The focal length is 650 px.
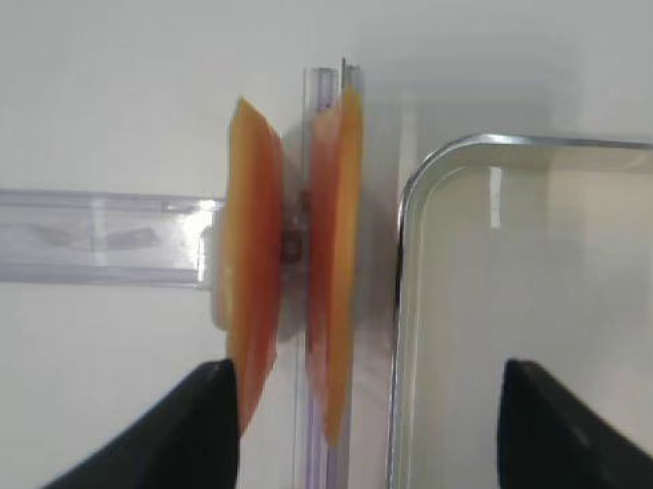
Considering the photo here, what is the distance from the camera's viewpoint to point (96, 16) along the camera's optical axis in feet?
0.81

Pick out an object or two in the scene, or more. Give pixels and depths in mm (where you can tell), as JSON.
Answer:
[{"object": "clear rack", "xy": [72, 235]}, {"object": "tray", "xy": [407, 213], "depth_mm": 243}]

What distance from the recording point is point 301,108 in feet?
0.81

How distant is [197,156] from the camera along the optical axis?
0.25 meters

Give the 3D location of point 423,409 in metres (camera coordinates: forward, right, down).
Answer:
(0.262, 0.039, 0.066)

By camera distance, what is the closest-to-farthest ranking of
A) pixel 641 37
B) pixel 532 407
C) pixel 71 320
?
pixel 532 407 → pixel 641 37 → pixel 71 320

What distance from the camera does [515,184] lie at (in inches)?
9.90

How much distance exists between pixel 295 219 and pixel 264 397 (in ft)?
0.24

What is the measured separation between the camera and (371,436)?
0.26 metres

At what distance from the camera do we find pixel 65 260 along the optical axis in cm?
25.8

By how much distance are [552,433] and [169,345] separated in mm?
195

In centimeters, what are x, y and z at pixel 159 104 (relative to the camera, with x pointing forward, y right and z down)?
(25.0, -6.3, -5.3)

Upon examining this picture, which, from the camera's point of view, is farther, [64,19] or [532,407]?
[64,19]

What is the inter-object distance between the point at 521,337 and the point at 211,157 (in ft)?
0.46

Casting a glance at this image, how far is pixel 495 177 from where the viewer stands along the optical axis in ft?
0.82

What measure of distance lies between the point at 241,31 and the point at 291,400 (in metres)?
0.14

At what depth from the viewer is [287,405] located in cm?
26.4

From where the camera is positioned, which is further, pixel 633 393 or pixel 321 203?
pixel 633 393
